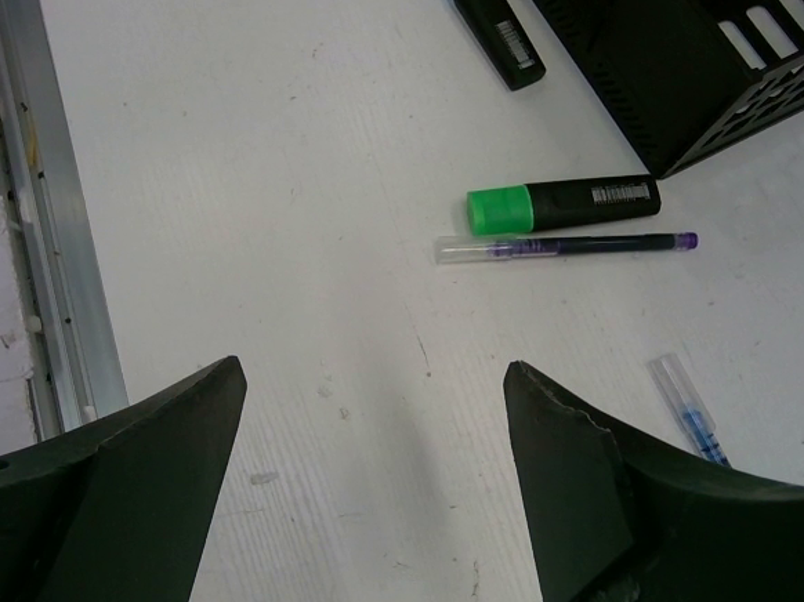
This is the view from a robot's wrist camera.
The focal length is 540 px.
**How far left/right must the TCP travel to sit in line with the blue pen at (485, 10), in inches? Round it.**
The left-right offset of the blue pen at (485, 10) with respect to the end effector is 2 in to the right.

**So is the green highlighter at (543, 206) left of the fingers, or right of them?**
To reach the green highlighter at (543, 206), the hand has to go right.

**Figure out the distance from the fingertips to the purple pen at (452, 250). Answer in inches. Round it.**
From the end effector fingertips to the purple pen at (452, 250) it is 6 in.

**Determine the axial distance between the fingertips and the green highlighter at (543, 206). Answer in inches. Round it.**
The approach depth from the fingertips to the green highlighter at (543, 206) is about 6 in.

